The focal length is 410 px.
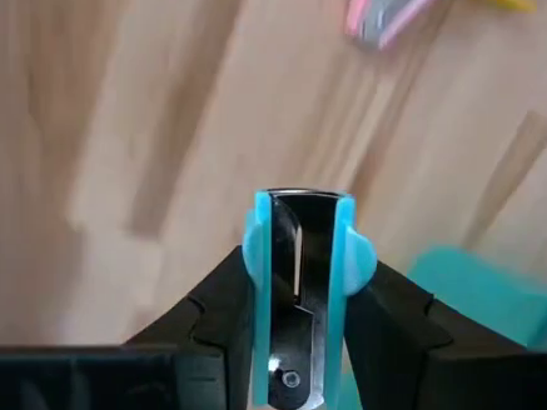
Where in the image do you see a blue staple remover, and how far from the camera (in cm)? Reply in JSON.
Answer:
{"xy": [297, 285], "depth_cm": 9.2}

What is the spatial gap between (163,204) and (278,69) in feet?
0.270

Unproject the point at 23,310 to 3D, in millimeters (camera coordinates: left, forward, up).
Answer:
(119, 187, -50)

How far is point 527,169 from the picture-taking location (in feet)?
0.866

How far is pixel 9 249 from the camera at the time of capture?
0.174 m

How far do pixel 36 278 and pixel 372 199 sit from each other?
0.176 meters

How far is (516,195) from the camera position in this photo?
0.886 feet

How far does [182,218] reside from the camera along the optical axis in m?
0.196

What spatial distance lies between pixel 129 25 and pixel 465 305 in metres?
0.279

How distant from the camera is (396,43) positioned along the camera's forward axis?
0.199m

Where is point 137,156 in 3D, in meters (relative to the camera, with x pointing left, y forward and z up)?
(0.061, 0.178, 0.021)

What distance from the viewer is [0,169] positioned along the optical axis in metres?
0.161

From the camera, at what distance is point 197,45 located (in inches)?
6.64

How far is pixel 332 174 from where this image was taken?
216mm

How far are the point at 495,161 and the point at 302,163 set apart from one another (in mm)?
129

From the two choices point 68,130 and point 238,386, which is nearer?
point 238,386

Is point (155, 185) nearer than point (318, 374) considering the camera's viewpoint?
No

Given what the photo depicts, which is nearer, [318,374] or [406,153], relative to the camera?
[318,374]
